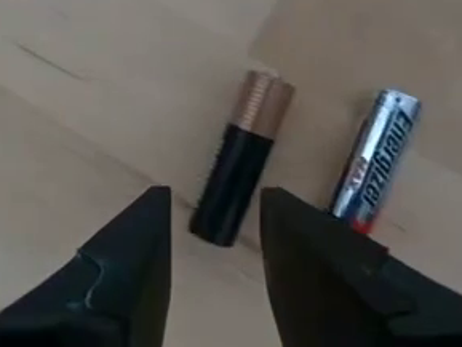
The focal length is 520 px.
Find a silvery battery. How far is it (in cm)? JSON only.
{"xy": [387, 128], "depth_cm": 13.3}
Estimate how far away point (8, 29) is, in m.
0.162
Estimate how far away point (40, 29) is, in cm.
16.0
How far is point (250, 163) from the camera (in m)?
0.139
